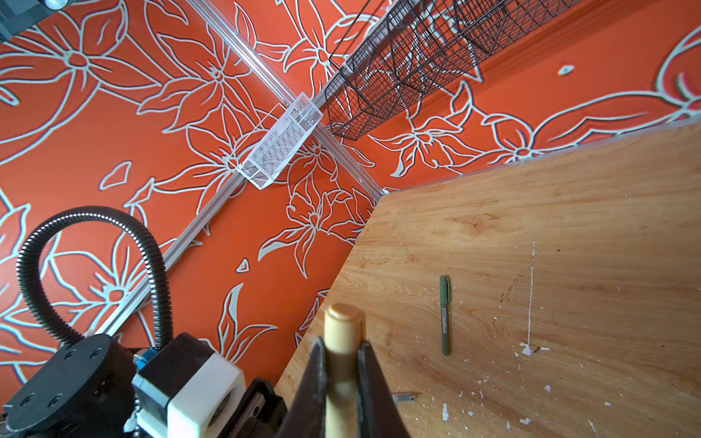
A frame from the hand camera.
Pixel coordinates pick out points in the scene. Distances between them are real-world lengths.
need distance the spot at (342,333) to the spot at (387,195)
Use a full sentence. A string stretched from the spot at (342,333) to the spot at (387,195) would measure 870 mm.
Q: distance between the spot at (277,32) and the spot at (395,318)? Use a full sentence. Taking depth into account, the spot at (277,32) and the spot at (395,318) are 741 mm apart.
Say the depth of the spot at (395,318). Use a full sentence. The picture puts the spot at (395,318) at a depth of 549 mm.
